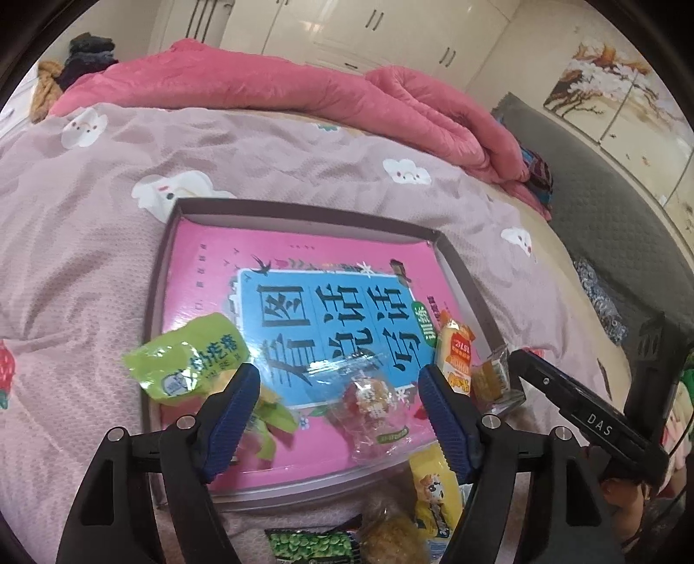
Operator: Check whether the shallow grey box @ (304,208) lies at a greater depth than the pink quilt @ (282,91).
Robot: No.
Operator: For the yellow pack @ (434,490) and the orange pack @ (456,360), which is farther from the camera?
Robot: I'd go with the orange pack.
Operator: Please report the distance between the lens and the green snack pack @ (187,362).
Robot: Estimated at 127 mm.
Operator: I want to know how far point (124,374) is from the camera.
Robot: About 122 mm from the camera.
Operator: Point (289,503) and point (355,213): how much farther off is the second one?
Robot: Point (355,213) is 164 mm farther back.
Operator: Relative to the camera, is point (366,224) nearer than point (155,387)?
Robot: No.
